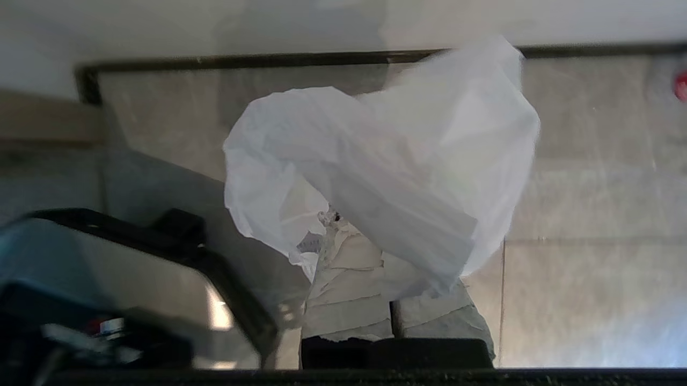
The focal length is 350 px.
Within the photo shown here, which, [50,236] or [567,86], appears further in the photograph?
[567,86]

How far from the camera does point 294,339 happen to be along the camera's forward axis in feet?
2.453

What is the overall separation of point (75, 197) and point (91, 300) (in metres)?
0.364

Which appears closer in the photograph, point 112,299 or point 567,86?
point 112,299

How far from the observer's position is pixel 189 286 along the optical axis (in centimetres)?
46.7

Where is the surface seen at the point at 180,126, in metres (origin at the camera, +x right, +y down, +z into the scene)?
(-0.337, -0.144, 0.704)

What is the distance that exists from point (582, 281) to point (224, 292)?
708mm

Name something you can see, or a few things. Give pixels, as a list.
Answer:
- trash bag (397, 161)

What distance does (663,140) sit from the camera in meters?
0.685

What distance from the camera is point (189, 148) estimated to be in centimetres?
70.9

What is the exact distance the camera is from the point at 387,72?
68.3 cm

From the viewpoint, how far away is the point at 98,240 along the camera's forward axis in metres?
0.461

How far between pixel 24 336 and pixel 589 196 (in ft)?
3.268

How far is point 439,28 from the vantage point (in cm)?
53.8

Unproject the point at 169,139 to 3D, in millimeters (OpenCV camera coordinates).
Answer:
(-360, -118, 708)

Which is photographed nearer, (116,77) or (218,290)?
(218,290)

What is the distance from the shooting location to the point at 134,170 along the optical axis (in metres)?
0.716

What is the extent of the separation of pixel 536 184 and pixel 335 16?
510mm
